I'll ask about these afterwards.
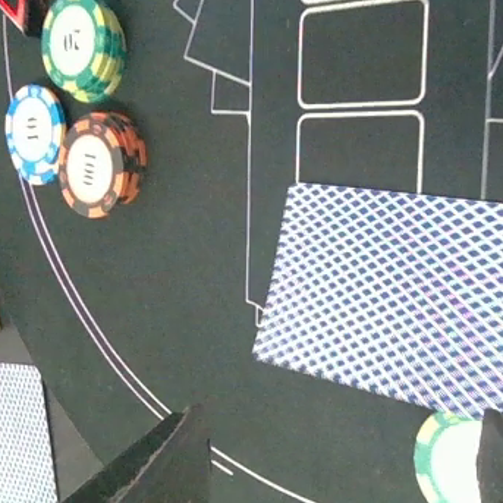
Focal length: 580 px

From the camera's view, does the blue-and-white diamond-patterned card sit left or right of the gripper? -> right
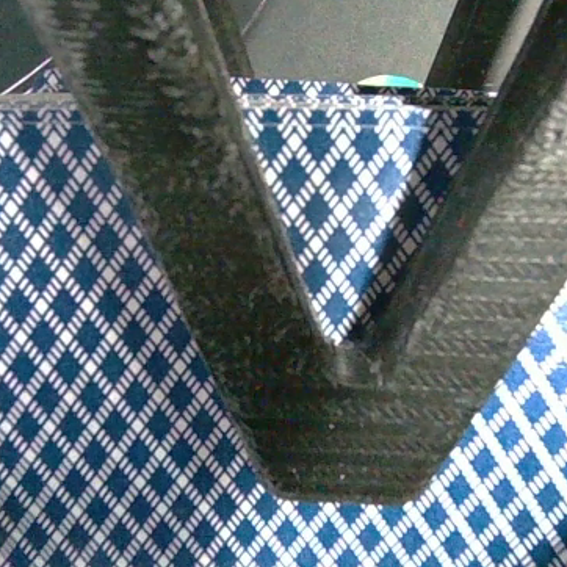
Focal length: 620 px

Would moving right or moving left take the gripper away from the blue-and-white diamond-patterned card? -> right
